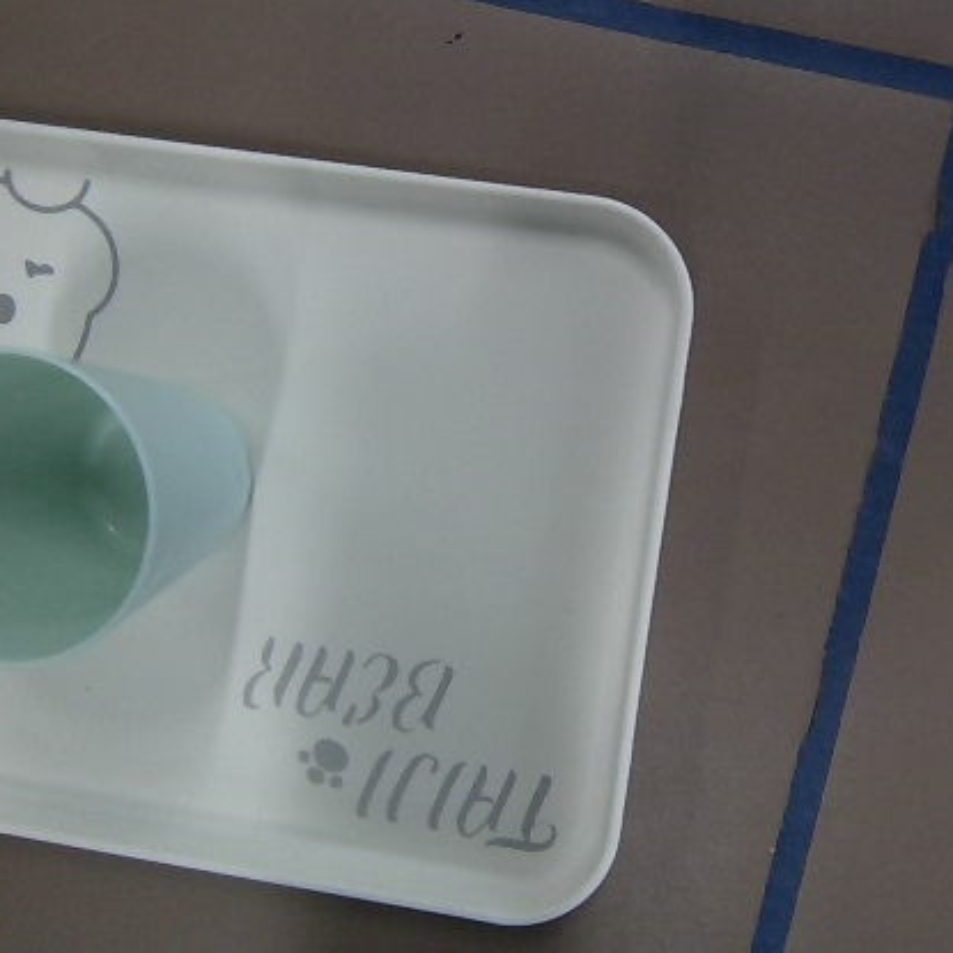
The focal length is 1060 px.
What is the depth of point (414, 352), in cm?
33.0
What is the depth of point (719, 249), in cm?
32.4
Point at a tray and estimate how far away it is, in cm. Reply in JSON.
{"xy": [487, 540], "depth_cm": 33.0}
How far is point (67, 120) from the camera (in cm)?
33.7
